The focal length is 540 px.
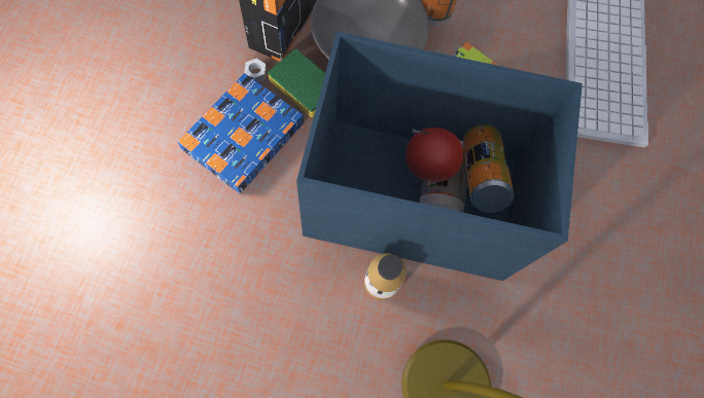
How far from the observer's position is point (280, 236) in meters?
0.799

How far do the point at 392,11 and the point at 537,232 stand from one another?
508 millimetres

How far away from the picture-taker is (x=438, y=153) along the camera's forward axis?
2.324ft

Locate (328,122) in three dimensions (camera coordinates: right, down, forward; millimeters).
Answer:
(-32, -105, 754)

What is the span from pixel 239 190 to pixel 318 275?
172 millimetres

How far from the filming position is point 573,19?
3.094ft

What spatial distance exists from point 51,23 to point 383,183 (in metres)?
0.612

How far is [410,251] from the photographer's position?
2.477 ft

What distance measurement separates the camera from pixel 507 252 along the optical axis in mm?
668

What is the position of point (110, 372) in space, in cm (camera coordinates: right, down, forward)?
(-32.6, 23.5, 72.1)

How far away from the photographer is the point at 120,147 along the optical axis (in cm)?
83.3

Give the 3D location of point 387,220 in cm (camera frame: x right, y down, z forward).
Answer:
(4.2, 2.6, 65.3)

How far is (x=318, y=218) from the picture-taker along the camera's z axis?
2.310ft

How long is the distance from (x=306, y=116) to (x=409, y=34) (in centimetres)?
22.5

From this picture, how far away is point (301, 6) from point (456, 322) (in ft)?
1.787

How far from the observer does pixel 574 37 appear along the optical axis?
930 millimetres

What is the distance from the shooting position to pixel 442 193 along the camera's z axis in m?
0.763
